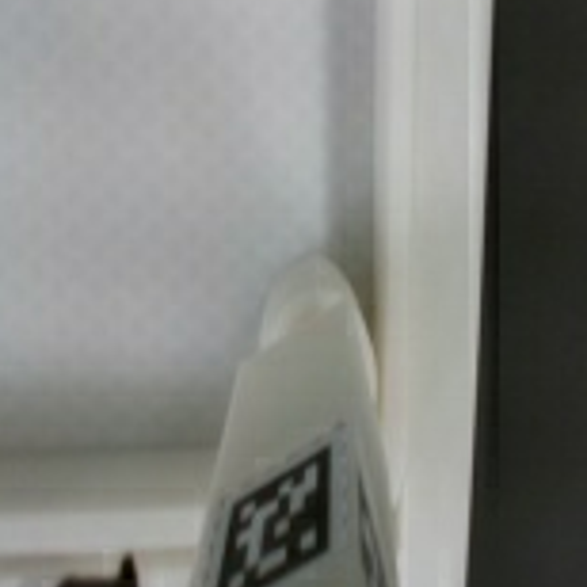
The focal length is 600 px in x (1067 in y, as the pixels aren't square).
Query: Give me the depth of the spot at pixel column 451, row 413. Tell me briefly.
Result: 17.1 cm, roughly.
Query: What's the range from the camera to the spot at pixel column 272, row 531? Tell me briefly.
Result: Approximately 10.5 cm.
Query: Need depth of the spot at pixel column 264, row 577 from the camera. Tell me briefly.
Result: Roughly 9.8 cm.
Query: Where along the depth axis is the spot at pixel column 455, row 5, counting from the camera? Tell me briefly.
Result: Depth: 15.6 cm.
Query: Give the depth of the spot at pixel column 261, row 524 relative to the camera. Tell me briefly.
Result: Around 10.8 cm.
